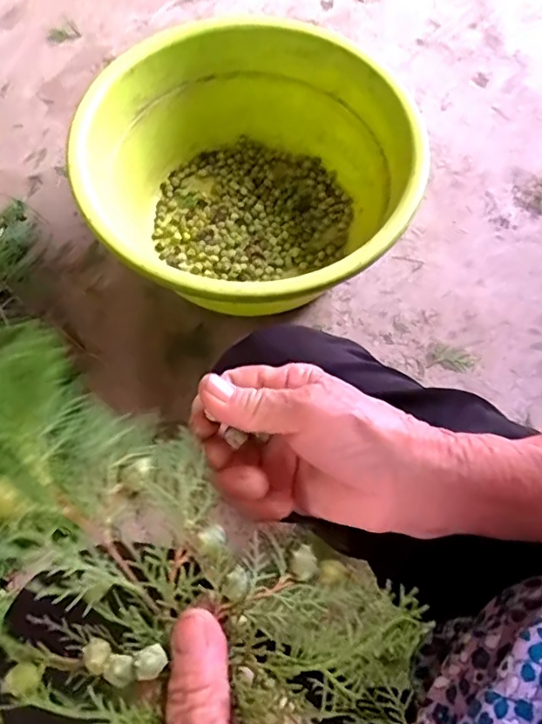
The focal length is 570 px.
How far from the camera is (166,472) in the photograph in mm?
260

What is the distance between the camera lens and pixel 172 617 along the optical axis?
0.757 feet

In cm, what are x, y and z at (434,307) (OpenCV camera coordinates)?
(24.5, -8.2, 85.0)

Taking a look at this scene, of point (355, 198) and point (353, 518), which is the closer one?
point (353, 518)

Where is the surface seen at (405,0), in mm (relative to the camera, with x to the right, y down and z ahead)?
(255, -685, 1076)

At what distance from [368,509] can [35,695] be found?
0.158m

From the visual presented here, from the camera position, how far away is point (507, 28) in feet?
3.512

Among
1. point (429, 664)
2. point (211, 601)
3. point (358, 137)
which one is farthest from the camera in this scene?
point (358, 137)

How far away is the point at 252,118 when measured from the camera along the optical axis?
3.155 feet

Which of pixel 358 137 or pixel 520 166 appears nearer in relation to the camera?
pixel 358 137

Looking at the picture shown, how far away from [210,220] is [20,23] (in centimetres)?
59.2

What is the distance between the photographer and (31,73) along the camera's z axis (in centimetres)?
101.2

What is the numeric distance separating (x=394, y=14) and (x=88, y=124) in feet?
2.257

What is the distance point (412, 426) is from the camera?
0.270 metres

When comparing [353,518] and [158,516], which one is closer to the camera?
[158,516]

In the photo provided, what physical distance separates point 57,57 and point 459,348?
857mm

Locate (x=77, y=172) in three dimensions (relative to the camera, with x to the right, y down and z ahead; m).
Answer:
(-0.235, -0.231, 0.691)

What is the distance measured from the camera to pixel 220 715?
8.10 inches

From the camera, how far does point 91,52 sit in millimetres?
1000

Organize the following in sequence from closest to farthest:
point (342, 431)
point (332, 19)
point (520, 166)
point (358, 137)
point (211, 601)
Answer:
point (211, 601), point (342, 431), point (358, 137), point (520, 166), point (332, 19)

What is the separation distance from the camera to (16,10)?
3.541ft

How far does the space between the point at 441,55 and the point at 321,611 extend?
3.590 feet

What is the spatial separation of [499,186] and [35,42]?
87.5 cm
